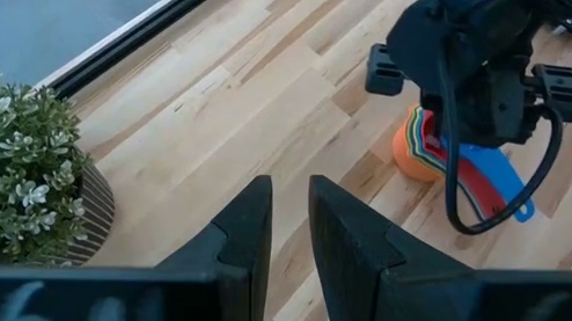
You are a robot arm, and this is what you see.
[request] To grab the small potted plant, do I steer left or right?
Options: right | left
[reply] left
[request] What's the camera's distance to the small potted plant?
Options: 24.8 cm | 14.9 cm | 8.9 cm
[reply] 24.8 cm
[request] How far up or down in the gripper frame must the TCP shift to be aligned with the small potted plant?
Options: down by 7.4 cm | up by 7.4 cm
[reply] down by 7.4 cm
